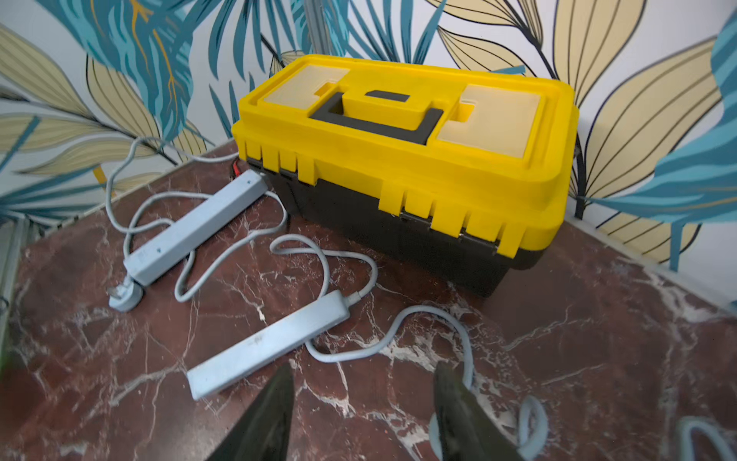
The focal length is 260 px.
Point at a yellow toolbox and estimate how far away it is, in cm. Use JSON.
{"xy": [398, 160], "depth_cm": 22.3}
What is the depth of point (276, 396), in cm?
7.6
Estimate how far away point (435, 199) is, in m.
0.216
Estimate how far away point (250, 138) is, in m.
0.303
